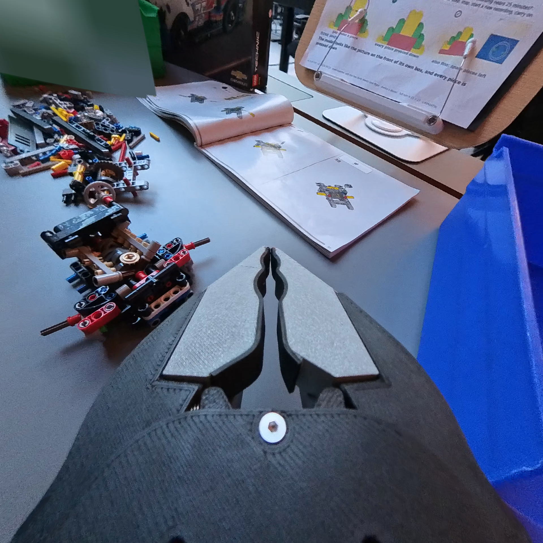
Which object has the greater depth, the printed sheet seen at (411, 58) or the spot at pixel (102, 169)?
The printed sheet seen at (411, 58).
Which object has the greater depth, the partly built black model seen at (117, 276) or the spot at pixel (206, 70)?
The spot at pixel (206, 70).
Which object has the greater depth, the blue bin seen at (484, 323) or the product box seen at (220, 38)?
The product box.
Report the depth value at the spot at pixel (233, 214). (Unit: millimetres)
About 261 millimetres.
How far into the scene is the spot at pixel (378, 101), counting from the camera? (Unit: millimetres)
About 327 millimetres.
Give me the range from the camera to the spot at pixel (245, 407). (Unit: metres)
About 0.150 metres.
